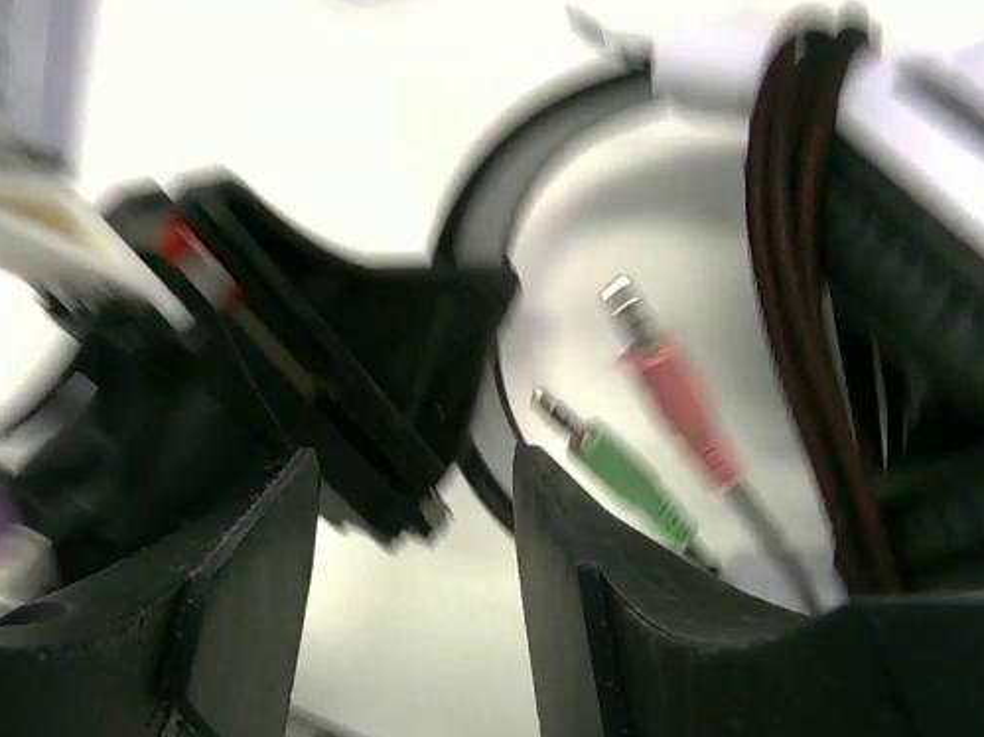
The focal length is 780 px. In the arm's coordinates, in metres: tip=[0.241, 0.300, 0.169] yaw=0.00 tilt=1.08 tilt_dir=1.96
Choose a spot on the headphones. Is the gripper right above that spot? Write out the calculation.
Headphones: pixel (908, 174)
Going straight down, the gripper lands at: (672, 445)
Error right in the picture ≈ 0.080 m
Error up in the picture ≈ 0.055 m
Picture right, in the arm's axes = (cos(yaw), sin(yaw)) = (cos(0.00), sin(0.00)) = (1.000, 0.000)
Picture up, in the arm's axes = (-sin(yaw), cos(yaw)) = (0.000, 1.000)
Move = error right × picture right + error up × picture up = 0.080 × (1.000, 0.000) + 0.055 × (0.000, 1.000) = (0.080, 0.055) m
New position = tip + move = (0.241, 0.300) + (0.080, 0.055) = (0.321, 0.355) m
Distance to move = √(0.080² + 0.055²) = 0.097 m
Lined up (within 0.02 m)? 0.097 ≥ 0.02, so no
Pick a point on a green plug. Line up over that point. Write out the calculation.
Green plug: pixel (598, 448)
Going straight down, the gripper lands at: (672, 445)
Error right in the picture ≈ -0.026 m
Error up in the picture ≈ -0.001 m
Picture right, in the arm's axes = (cos(yaw), sin(yaw)) = (cos(0.00), sin(0.00)) = (1.000, 0.000)
Picture up, in the arm's axes = (-sin(yaw), cos(yaw)) = (0.000, 1.000)
Move = error right × picture right + error up × picture up = -0.026 × (1.000, 0.000) + (-0.001) × (0.000, 1.000) = (-0.026, -0.001) m
New position = tip + move = (0.241, 0.300) + (-0.026, -0.001) = (0.215, 0.299) m
Distance to move = √((-0.026)² + (-0.001)²) = 0.026 m
Lined up before moving (within 0.02 m)? 0.026 ≥ 0.02, so no
